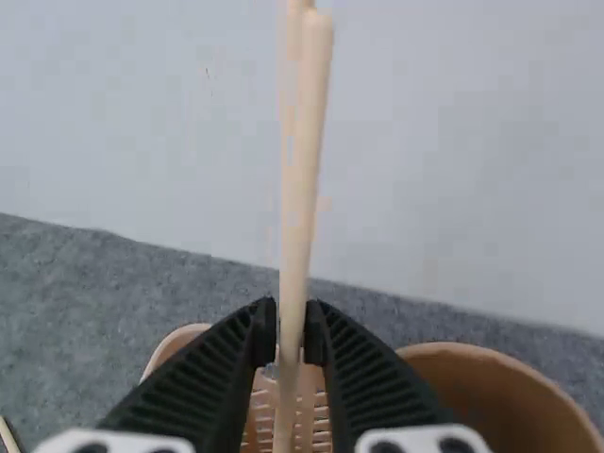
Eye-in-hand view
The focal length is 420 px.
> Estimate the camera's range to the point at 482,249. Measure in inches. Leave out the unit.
12.4
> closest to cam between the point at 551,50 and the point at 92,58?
point at 551,50
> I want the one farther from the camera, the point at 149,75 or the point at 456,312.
point at 456,312
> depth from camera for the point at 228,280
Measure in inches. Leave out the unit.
14.6
